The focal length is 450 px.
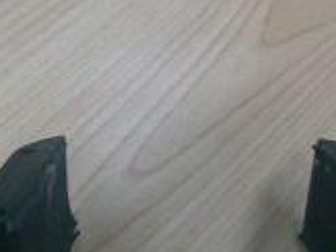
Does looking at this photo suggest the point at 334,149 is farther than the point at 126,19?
No

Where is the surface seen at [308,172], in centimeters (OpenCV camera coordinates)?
(3.6, 1.2, 11.5)

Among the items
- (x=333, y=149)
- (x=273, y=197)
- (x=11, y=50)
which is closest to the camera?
(x=333, y=149)

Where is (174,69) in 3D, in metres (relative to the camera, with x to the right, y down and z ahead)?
(0.002, -0.016, 0.130)

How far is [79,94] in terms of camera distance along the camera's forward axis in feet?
0.407

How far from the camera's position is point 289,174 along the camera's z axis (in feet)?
0.374

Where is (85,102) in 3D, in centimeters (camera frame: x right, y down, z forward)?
(-2.3, -0.6, 12.3)

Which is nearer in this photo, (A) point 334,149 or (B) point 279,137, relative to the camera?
(A) point 334,149

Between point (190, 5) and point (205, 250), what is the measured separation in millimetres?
79

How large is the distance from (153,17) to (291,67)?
0.146 feet

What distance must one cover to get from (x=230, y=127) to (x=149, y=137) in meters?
0.022

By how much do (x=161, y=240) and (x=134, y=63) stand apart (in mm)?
53

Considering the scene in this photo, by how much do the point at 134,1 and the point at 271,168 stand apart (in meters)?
0.069

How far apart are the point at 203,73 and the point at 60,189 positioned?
0.061 meters

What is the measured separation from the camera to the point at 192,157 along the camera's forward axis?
115 millimetres

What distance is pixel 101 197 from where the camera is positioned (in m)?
0.108

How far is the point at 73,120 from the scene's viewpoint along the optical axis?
0.119 meters

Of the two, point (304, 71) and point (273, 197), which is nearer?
point (273, 197)

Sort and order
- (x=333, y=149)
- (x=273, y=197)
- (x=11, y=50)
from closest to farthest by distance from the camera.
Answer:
(x=333, y=149) → (x=273, y=197) → (x=11, y=50)

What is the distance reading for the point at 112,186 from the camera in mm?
109

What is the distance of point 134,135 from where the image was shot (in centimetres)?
11.8

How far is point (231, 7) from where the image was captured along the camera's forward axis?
145 mm

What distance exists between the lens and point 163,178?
11.1 cm
